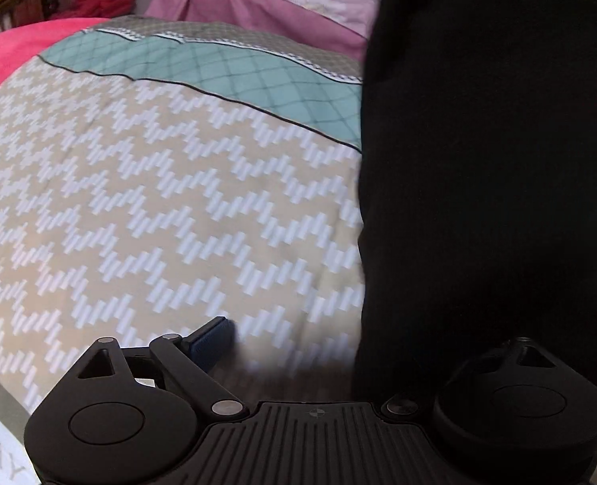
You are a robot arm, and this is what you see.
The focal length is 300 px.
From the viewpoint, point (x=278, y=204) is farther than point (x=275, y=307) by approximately 3.0cm.
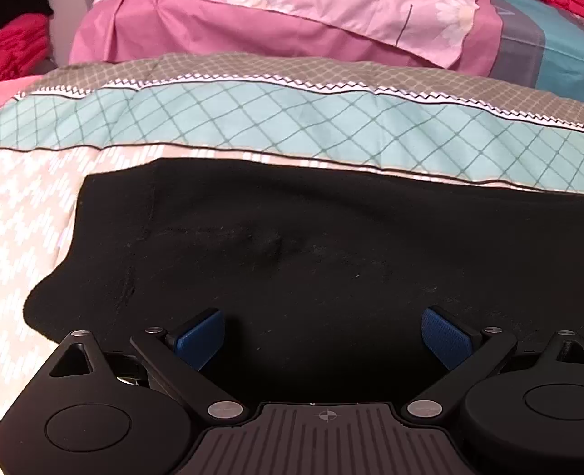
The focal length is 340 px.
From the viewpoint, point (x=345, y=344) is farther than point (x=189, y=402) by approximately 10.1cm.
